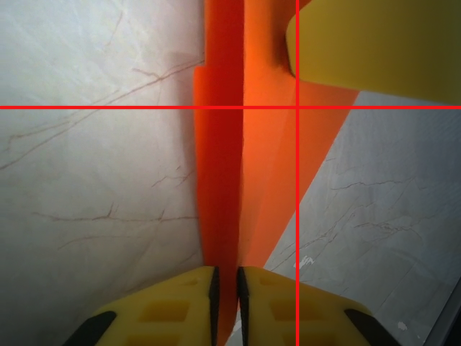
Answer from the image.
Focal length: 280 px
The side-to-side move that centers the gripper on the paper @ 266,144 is 1.3 centimetres to the right.
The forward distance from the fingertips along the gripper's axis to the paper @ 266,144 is 2.5 centimetres.
